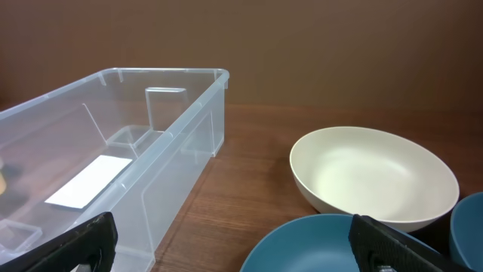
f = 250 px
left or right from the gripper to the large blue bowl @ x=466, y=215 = right
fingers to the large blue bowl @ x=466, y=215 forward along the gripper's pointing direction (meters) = 0.13
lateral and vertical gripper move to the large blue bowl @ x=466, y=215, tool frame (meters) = right: 0.25 / down: 0.12
